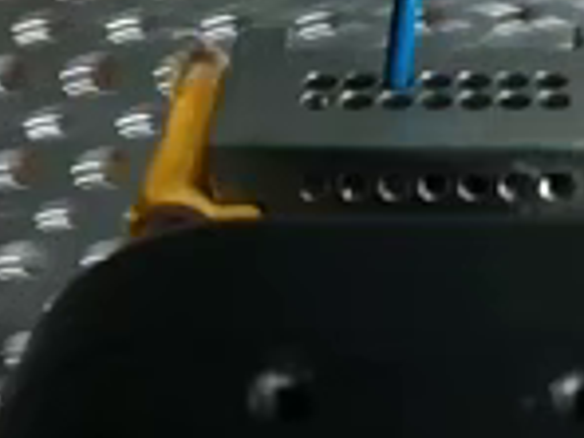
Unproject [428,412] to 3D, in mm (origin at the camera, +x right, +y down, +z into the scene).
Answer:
(9, 12, 74)

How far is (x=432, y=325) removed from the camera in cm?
8.0

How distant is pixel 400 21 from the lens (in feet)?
0.399

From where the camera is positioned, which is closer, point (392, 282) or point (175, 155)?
point (392, 282)

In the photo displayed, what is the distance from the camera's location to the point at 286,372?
78 mm

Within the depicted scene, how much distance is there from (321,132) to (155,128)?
0.141 metres

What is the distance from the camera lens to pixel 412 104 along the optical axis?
0.385ft

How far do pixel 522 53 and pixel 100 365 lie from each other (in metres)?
0.062

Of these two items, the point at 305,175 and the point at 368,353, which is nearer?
the point at 368,353

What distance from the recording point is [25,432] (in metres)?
0.081

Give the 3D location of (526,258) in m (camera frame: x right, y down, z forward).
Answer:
(0.017, 0.003, 0.085)

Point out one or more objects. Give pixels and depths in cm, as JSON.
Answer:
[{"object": "connector", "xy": [439, 120], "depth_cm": 11.5}]

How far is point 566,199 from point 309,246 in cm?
3.7

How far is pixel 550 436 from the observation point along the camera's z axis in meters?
0.071

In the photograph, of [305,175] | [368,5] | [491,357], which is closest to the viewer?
[491,357]

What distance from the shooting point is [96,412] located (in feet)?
0.255

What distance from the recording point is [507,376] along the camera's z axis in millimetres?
76

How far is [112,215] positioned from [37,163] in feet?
0.063
